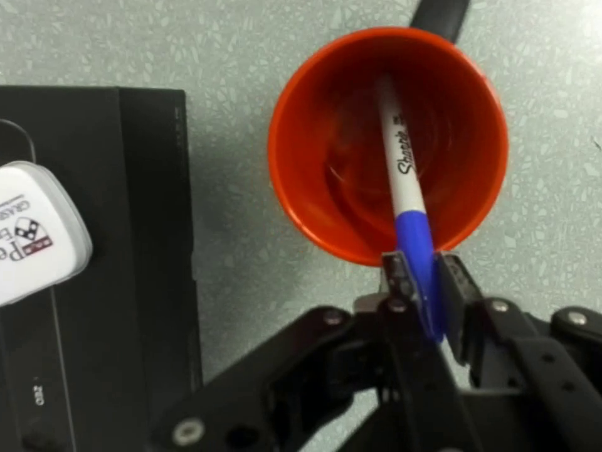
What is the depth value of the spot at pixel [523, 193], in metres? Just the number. 0.24
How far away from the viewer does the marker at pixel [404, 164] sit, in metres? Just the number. 0.19
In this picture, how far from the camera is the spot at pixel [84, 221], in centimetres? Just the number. 20
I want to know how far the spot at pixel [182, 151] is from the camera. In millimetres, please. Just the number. 258
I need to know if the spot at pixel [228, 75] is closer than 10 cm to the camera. No.
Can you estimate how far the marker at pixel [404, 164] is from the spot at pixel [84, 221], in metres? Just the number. 0.14
